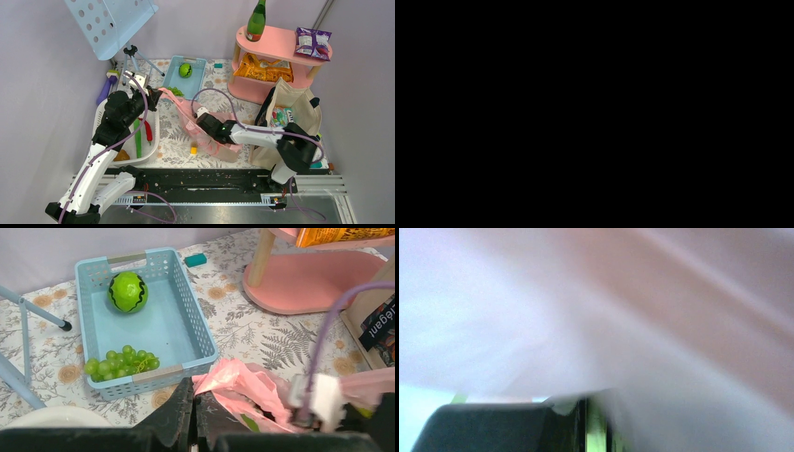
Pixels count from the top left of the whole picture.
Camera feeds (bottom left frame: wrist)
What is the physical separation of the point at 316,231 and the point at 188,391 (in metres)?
0.41

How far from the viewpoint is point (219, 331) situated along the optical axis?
579 mm

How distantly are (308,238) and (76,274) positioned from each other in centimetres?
42.4

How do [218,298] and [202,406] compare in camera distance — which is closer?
[202,406]

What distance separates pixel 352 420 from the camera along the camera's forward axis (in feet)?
0.93

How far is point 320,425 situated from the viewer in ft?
0.91

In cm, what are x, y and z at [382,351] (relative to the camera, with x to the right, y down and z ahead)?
(35.9, 2.2, 52.6)

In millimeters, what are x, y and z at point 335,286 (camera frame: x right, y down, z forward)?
(322, -124, 639)

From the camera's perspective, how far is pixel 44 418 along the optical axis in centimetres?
31.2

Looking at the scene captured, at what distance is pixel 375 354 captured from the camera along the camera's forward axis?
0.55 meters

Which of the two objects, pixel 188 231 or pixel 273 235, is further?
pixel 188 231

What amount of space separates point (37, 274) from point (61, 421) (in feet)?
1.36

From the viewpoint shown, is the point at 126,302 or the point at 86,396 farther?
the point at 126,302

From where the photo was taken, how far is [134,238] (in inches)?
25.45

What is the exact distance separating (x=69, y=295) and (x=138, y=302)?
18.3 centimetres

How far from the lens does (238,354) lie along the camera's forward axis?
1.797ft

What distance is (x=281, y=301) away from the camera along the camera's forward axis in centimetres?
60.2
